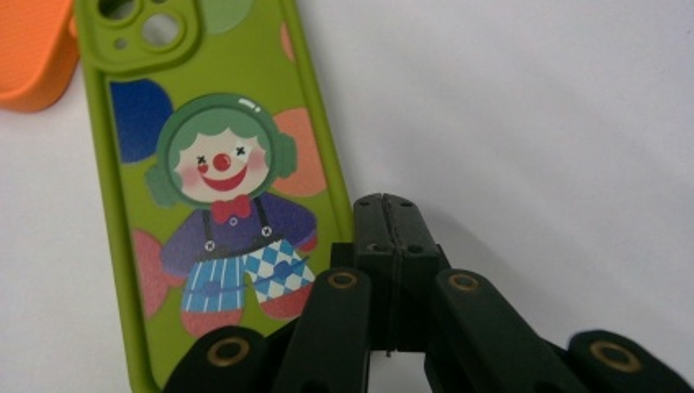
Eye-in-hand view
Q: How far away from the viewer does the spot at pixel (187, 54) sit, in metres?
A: 0.121 m from the camera.
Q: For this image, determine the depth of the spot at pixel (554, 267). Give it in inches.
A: Its depth is about 4.7 in.
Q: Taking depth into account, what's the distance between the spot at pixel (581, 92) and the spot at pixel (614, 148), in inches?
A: They're about 0.9 in apart.
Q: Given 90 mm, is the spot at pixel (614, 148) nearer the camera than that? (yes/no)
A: No
